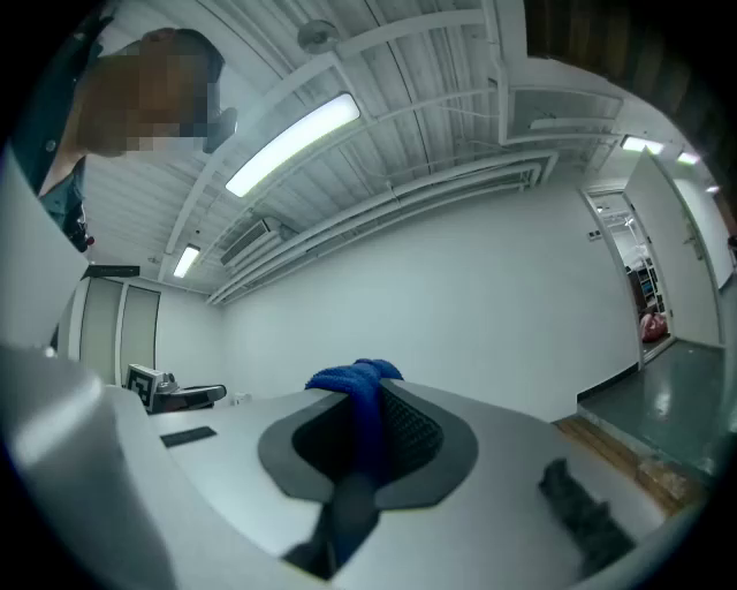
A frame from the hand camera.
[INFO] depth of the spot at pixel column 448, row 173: 4.3 feet
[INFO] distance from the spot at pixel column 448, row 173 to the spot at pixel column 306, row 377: 9.1 feet
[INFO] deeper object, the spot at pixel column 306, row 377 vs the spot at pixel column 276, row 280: the spot at pixel column 276, row 280
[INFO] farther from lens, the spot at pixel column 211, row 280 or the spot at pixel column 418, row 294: the spot at pixel column 211, row 280
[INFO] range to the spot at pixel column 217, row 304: 11.1 feet
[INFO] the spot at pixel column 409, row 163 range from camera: 5.1 feet
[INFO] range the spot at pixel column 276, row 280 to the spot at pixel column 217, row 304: 7.5 feet
